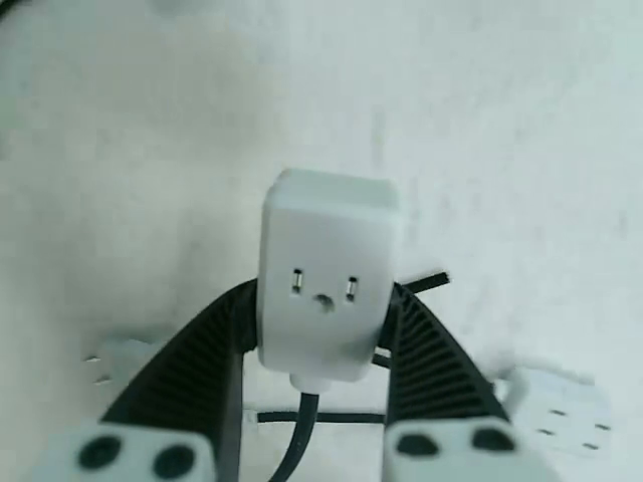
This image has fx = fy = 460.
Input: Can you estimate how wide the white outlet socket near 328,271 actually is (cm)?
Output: Roughly 3.4 cm.
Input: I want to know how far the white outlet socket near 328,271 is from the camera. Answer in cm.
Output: It's about 11.2 cm away.
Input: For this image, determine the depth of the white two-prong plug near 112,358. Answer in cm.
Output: Around 23.4 cm.
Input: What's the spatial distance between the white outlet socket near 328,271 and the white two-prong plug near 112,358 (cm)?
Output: Roughly 17.1 cm.
